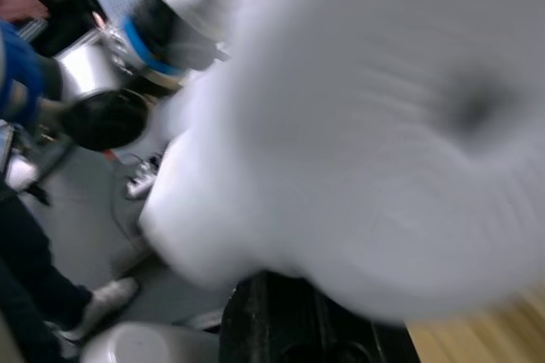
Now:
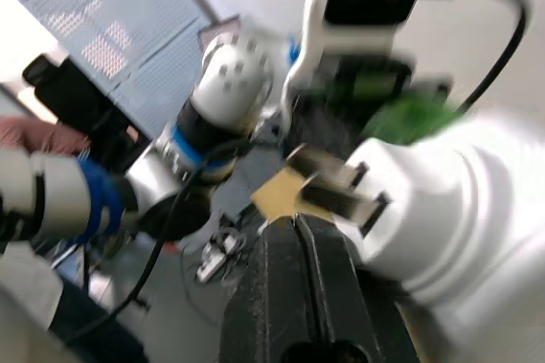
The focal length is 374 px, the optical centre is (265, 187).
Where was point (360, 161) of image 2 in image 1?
moved
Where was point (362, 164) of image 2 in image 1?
moved
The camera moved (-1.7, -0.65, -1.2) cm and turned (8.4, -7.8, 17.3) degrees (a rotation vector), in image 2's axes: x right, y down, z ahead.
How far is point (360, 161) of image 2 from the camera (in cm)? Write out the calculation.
In image 1: it moved, so can't triangulate
Depth ≈ 8.4 cm
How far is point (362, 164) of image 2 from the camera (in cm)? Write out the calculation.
In image 1: it moved, so can't triangulate
Depth ≈ 8.3 cm
